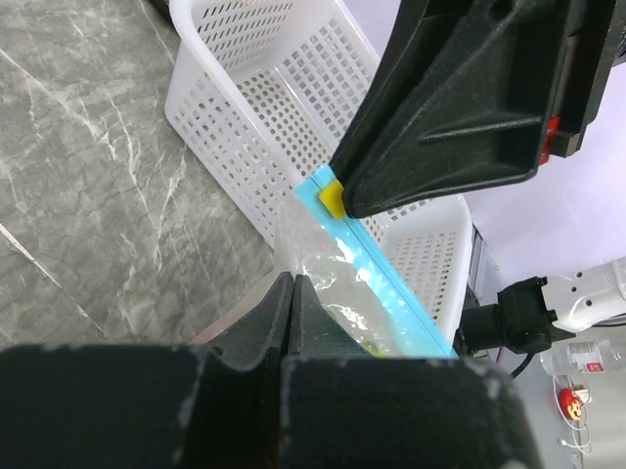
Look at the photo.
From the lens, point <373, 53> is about 42 cm away.
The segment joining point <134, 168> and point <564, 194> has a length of 73 cm.
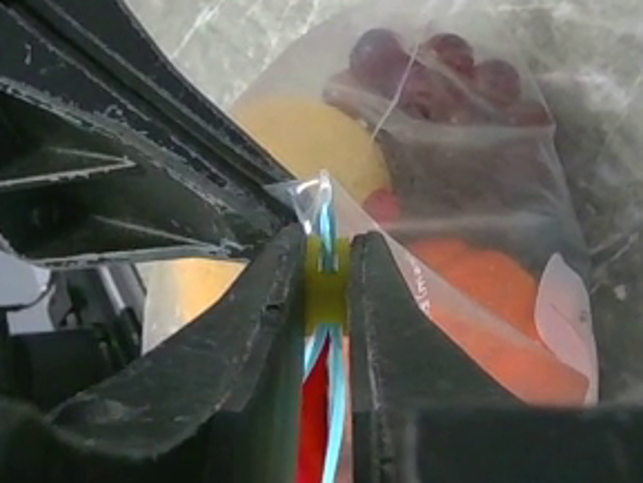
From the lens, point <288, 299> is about 12 cm away.
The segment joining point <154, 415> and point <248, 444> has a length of 1 cm.
